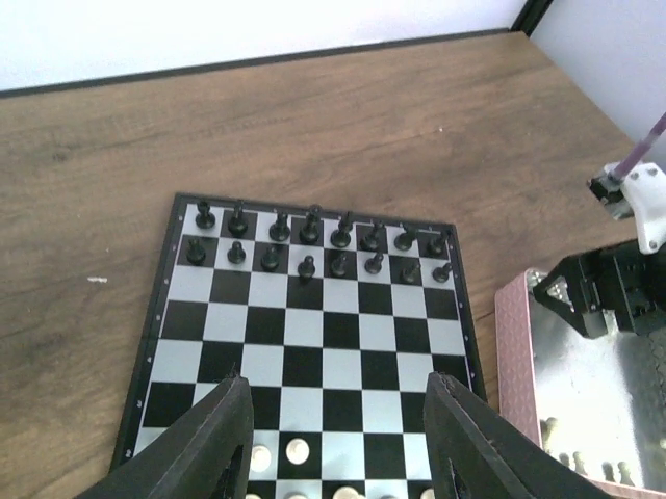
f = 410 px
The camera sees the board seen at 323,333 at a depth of 13.3 in.
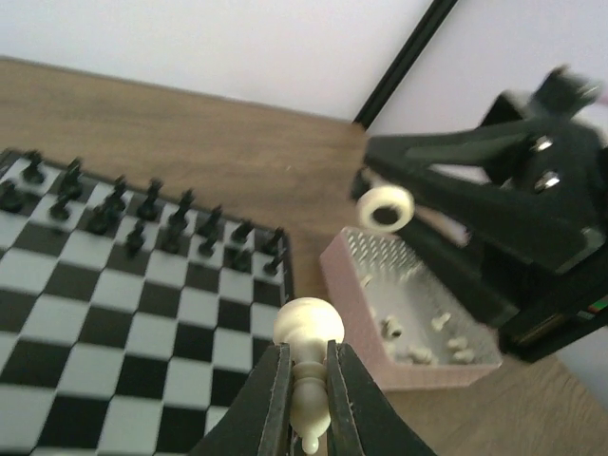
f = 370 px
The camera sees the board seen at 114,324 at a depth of 10.5 in.
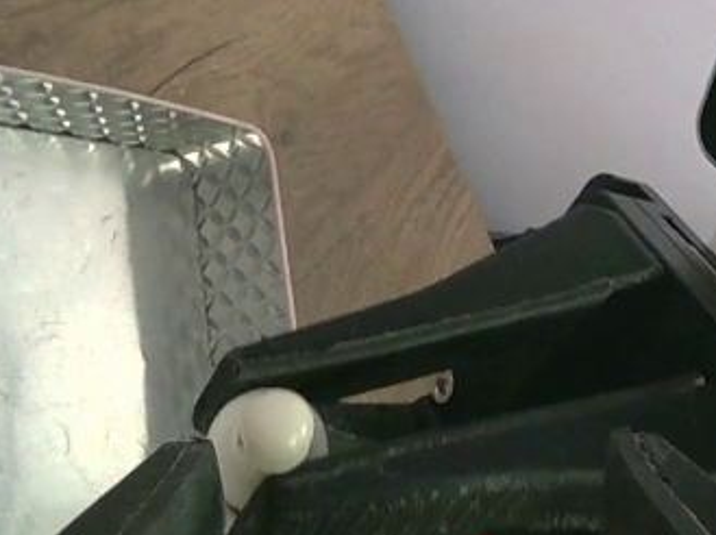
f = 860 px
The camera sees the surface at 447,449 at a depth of 4.4 in.
